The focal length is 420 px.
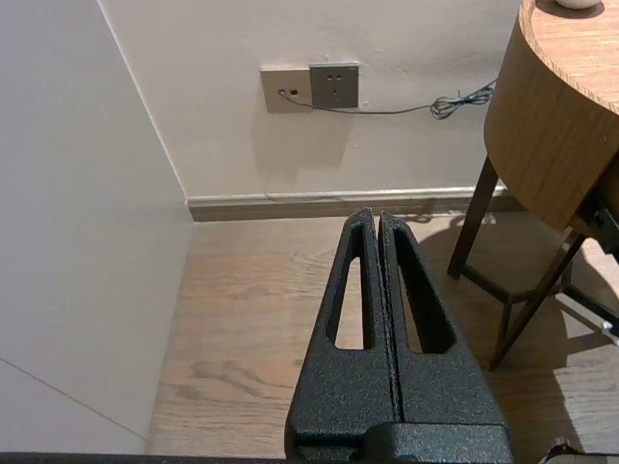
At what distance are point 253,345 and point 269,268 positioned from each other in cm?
19.0

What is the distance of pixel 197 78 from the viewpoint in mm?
761

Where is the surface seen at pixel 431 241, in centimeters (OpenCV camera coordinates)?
(29.3, 2.2, 98.0)

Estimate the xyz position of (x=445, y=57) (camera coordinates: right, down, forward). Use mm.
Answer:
(239, -308, 715)

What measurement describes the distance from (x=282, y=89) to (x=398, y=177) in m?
0.343

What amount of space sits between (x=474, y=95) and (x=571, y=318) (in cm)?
50.5

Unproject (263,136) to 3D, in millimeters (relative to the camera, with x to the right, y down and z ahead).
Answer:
(-92, -195, 868)

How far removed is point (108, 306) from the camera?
25.47 inches

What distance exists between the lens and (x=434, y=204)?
3.311ft

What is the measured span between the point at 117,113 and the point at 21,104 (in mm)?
219

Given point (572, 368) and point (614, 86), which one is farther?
point (572, 368)

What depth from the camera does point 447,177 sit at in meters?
0.956

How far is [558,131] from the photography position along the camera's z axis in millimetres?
394

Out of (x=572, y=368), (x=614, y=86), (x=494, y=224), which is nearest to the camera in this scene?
(x=614, y=86)

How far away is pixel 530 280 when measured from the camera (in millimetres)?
884

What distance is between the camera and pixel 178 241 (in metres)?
0.954

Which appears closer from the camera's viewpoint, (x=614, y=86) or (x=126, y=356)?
(x=614, y=86)

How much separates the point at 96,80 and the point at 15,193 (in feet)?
0.823

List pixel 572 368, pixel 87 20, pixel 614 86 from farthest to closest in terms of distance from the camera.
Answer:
pixel 572 368, pixel 87 20, pixel 614 86

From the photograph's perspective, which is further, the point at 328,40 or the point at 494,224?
the point at 494,224

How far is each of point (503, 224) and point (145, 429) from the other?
887 mm

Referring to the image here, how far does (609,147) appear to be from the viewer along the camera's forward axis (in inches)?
13.92

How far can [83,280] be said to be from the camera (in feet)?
1.928
